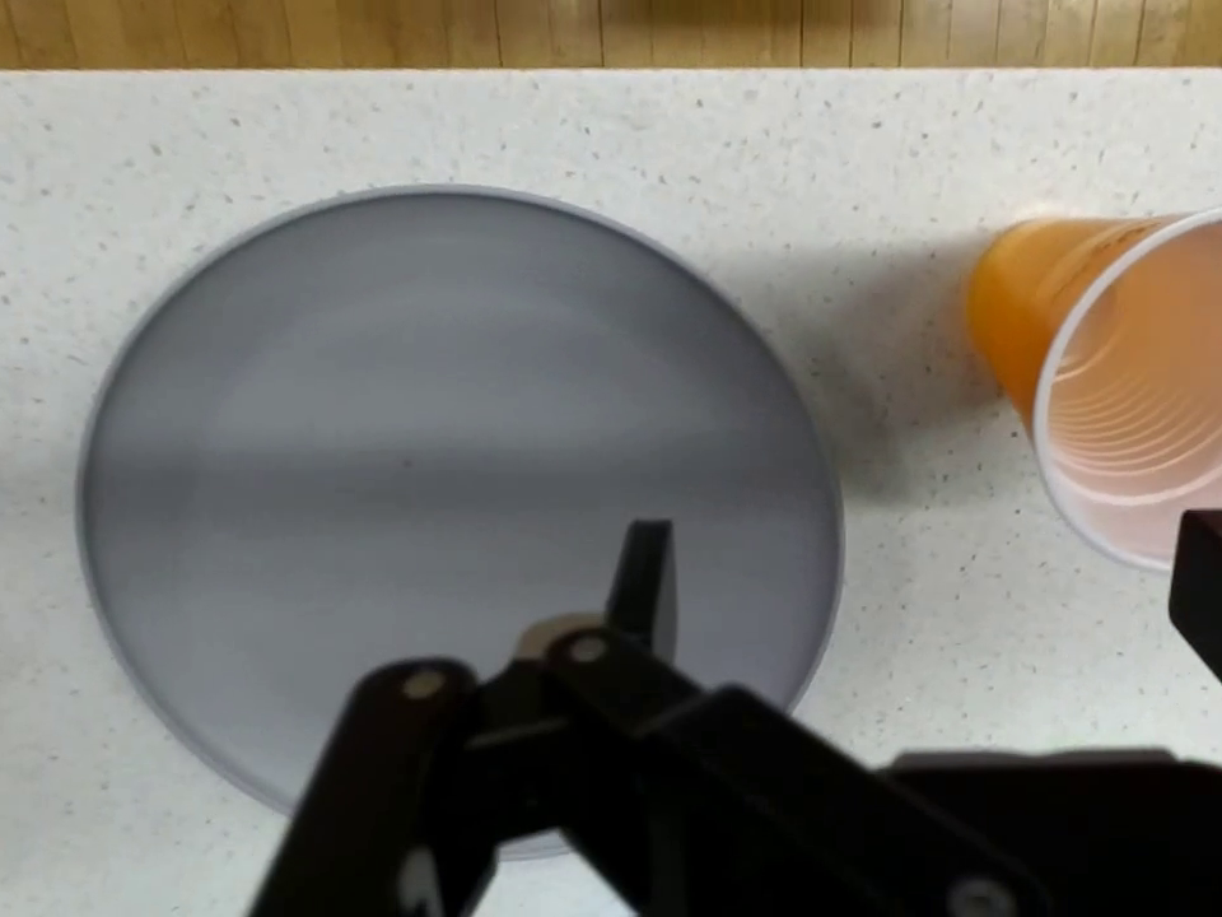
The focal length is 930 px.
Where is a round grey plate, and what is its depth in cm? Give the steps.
Location: (439, 383)
Edges: (83, 552), (801, 402)
Size in pixels = √((801 − 83)² + (552 − 402)²) = 734 px
True size ≈ 25.3 cm
Distance = focal length × true size / size in pixels = 930 × 25.3 / 734 = 32.1 cm
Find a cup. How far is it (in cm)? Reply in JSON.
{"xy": [1197, 339], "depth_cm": 29.1}
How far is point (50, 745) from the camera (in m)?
0.361
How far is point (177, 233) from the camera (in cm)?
30.0
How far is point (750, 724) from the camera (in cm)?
9.1
